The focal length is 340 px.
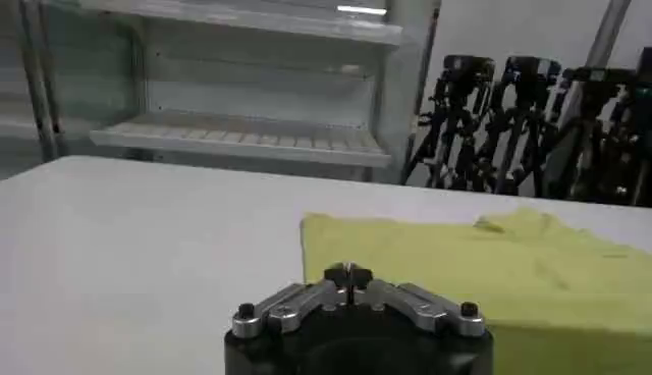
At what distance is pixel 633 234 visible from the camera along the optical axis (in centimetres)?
55.8

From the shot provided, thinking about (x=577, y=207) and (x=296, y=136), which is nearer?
(x=577, y=207)

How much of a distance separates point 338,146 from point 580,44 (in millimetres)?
1358

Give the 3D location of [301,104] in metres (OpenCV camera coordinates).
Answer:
(-0.103, -0.347, 1.336)

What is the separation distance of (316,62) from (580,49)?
1.293m

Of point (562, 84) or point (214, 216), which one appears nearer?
point (214, 216)

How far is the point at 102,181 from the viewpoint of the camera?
0.508 meters

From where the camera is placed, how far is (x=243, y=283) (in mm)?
330

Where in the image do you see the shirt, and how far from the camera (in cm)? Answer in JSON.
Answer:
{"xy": [509, 269], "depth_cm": 40.5}

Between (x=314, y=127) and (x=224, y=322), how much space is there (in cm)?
108.4

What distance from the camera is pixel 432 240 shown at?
45.6 cm

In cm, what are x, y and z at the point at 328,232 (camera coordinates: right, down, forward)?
(0.2, 5.4, 44.3)

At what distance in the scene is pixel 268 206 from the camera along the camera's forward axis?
0.499m

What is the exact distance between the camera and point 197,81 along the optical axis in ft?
4.166

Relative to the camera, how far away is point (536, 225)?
53.3 centimetres

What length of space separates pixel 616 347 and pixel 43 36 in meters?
1.173

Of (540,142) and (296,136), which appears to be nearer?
(296,136)

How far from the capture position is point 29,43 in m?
0.793
